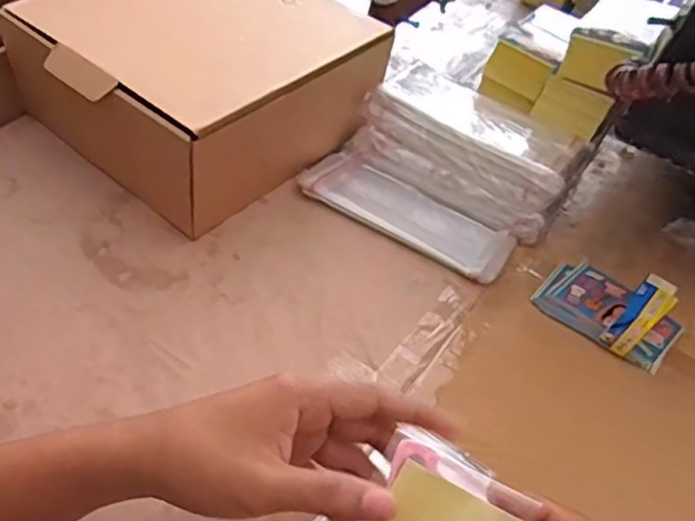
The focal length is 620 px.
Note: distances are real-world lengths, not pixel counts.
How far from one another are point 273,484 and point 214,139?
0.29m

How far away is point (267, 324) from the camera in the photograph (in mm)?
479

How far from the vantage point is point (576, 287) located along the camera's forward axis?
56.8 centimetres

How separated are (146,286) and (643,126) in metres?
0.40

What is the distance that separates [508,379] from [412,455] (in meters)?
0.22

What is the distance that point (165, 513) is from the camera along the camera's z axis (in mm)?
362

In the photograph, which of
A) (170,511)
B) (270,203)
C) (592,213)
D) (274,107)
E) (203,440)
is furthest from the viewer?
(592,213)

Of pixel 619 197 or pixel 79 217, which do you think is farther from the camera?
pixel 619 197

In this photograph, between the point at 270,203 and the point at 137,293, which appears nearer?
the point at 137,293

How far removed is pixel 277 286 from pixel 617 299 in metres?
0.29

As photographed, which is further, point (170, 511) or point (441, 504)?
point (170, 511)

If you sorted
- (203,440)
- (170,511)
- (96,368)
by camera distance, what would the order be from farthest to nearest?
1. (96,368)
2. (170,511)
3. (203,440)

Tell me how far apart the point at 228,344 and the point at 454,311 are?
0.621 ft

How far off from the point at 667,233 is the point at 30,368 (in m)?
0.58

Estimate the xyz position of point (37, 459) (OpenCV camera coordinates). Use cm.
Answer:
(-15.6, 10.0, 28.3)

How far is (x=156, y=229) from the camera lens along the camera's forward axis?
1.732ft

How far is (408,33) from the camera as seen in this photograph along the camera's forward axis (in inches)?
33.58

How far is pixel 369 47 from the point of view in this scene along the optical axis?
596 millimetres

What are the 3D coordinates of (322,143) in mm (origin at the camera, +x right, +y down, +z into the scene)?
(-28, -110, 622)

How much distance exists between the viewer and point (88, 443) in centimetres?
28.7

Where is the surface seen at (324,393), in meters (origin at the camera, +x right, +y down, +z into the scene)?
(-0.012, 0.068, 0.310)

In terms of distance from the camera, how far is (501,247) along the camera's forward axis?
0.59m

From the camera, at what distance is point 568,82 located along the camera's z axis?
24.40 inches
